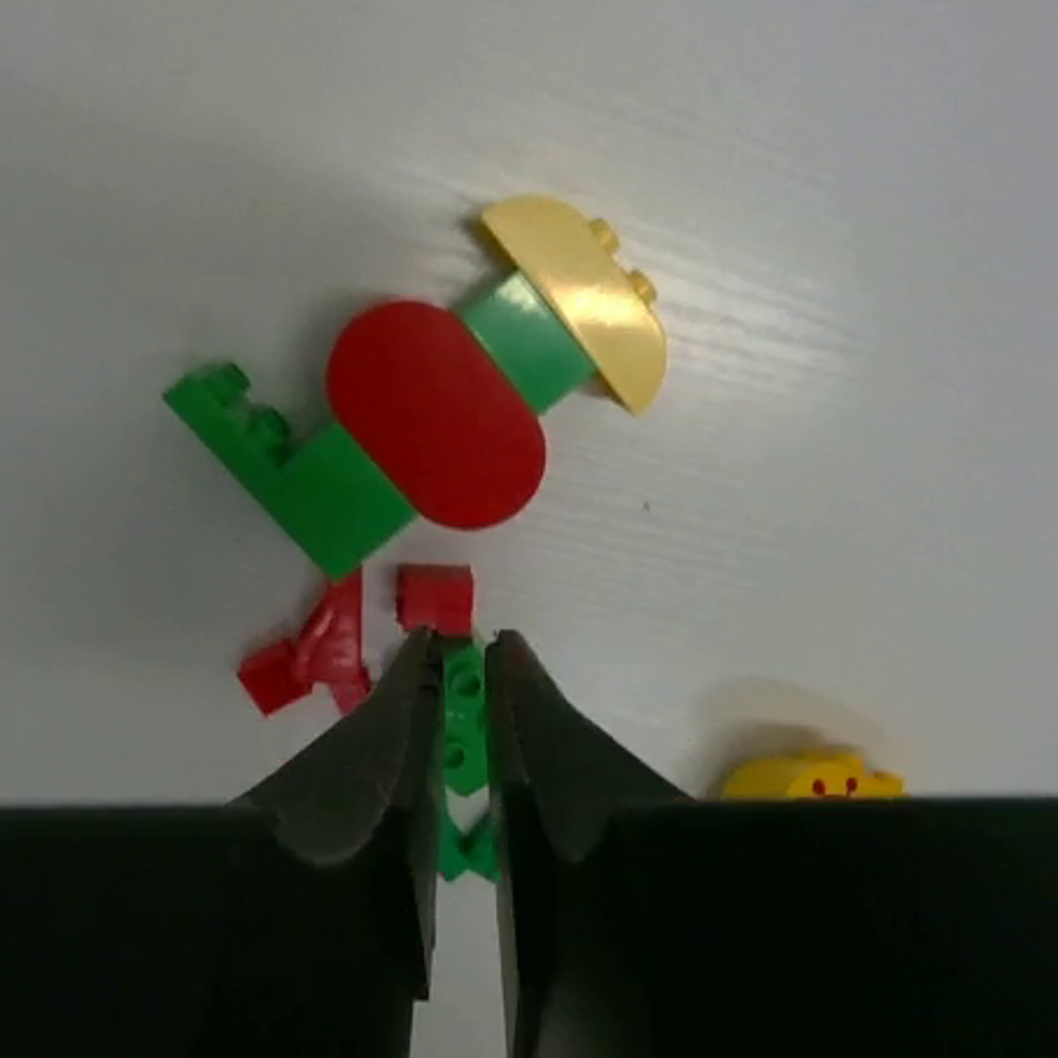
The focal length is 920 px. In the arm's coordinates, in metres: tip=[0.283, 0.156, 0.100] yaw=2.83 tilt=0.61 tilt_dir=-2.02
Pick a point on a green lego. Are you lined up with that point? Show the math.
Green lego: at (320, 488)
Spot straight below the gripper: (434, 518)
Error right in the image ≈ -0.028 m
Error up in the image ≈ 0.009 m
Image right, in the arm's axes = (cos(yaw), sin(yaw)) = (cos(2.83), sin(2.83)) = (-0.952, 0.307)
Image up, in the arm's axes = (-sin(yaw), cos(yaw)) = (-0.307, -0.952)
Move = error right × image right + error up × image up = -0.028 × (-0.952, 0.307) + 0.009 × (-0.307, -0.952) = (0.024, -0.017) m
Target = tip + move = (0.283, 0.156) + (0.024, -0.017) = (0.307, 0.139) m
Distance to move = √(0.024² + (-0.017)²) = 0.029 m
Lined up (within 0.02 m)? 0.029 ≥ 0.02, so no
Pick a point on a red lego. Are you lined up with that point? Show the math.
Red lego: at (434, 593)
Spot straight below the gripper: (434, 518)
Error right in the image ≈ 0.001 m
Error up in the image ≈ -0.026 m
Image right, in the arm's axes = (cos(yaw), sin(yaw)) = (cos(2.83), sin(2.83)) = (-0.952, 0.307)
Image up, in the arm's axes = (-sin(yaw), cos(yaw)) = (-0.307, -0.952)
Move = error right × image right + error up × image up = 0.001 × (-0.952, 0.307) + (-0.026) × (-0.307, -0.952) = (0.007, 0.025) m
Target = tip + move = (0.283, 0.156) + (0.007, 0.025) = (0.290, 0.181) m
Distance to move = √(0.007² + 0.025²) = 0.026 m
Lined up (within 0.02 m)? 0.026 ≥ 0.02, so no
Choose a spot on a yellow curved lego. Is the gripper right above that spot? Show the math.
Yellow curved lego: at (560, 248)
Spot straight below the gripper: (434, 518)
Error right in the image ≈ 0.031 m
Error up in the image ≈ 0.066 m
Image right, in the arm's axes = (cos(yaw), sin(yaw)) = (cos(2.83), sin(2.83)) = (-0.952, 0.307)
Image up, in the arm's axes = (-sin(yaw), cos(yaw)) = (-0.307, -0.952)
Move = error right × image right + error up × image up = 0.031 × (-0.952, 0.307) + 0.066 × (-0.307, -0.952) = (-0.050, -0.053) m
Target = tip + move = (0.283, 0.156) + (-0.050, -0.053) = (0.233, 0.103) m
Distance to move = √((-0.050)² + (-0.053)²) = 0.073 m
Lined up (within 0.02 m)? 0.073 ≥ 0.02, so no
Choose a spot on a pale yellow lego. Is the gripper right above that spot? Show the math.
Pale yellow lego: at (823, 772)
Spot straight below the gripper: (434, 518)
Error right in the image ≈ 0.114 m
Error up in the image ≈ -0.084 m
Image right, in the arm's axes = (cos(yaw), sin(yaw)) = (cos(2.83), sin(2.83)) = (-0.952, 0.307)
Image up, in the arm's axes = (-sin(yaw), cos(yaw)) = (-0.307, -0.952)
Move = error right × image right + error up × image up = 0.114 × (-0.952, 0.307) + (-0.084) × (-0.307, -0.952) = (-0.083, 0.115) m
Target = tip + move = (0.283, 0.156) + (-0.083, 0.115) = (0.200, 0.271) m
Distance to move = √((-0.083)² + 0.115²) = 0.142 m
Lined up (within 0.02 m)? 0.142 ≥ 0.02, so no
